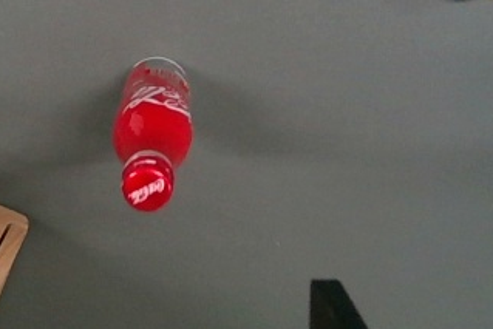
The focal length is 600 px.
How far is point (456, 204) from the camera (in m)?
0.523
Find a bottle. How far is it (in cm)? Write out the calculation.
Pixel: (152, 132)
Edge pixels: (114, 126), (190, 141)
Span in pixels = √((190 - 114)² + (141 - 126)²) = 77 px
True span ≈ 4.9 cm
Distance from the camera = focal length · true span / span in pixels = 600 · 4.9 / 77 = 38.2 cm
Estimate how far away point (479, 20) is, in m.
0.476
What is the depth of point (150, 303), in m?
0.551
